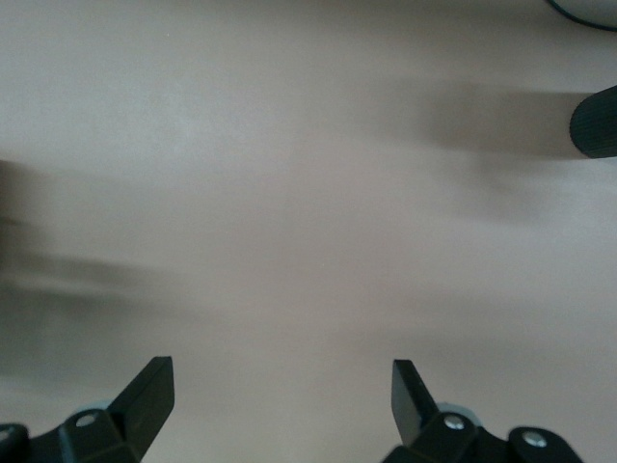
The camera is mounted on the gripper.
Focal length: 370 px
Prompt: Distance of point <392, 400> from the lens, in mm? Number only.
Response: 169

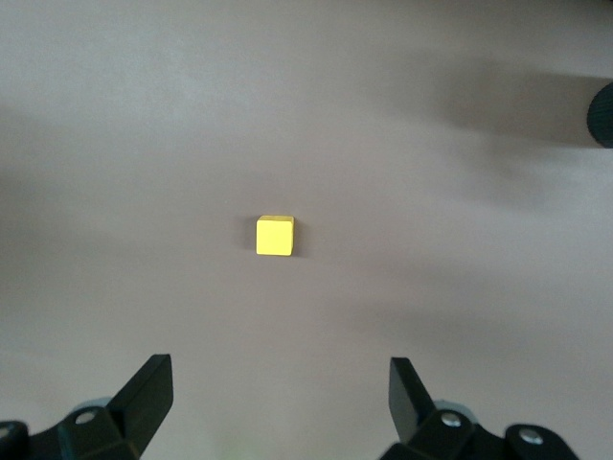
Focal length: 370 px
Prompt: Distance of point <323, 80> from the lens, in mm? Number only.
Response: 525

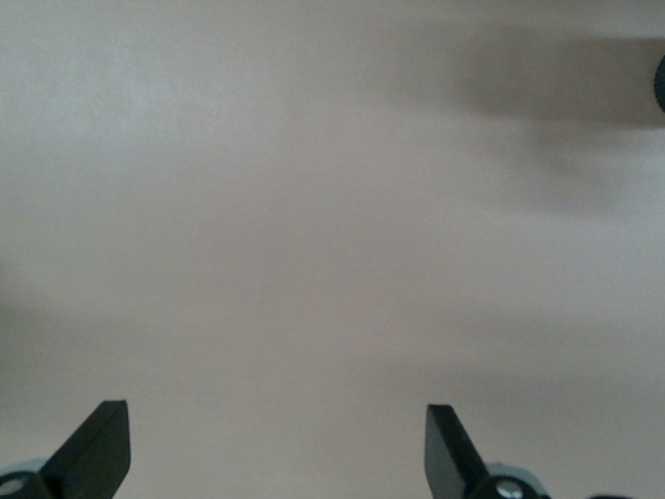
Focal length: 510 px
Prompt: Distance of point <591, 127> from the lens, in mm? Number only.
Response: 564

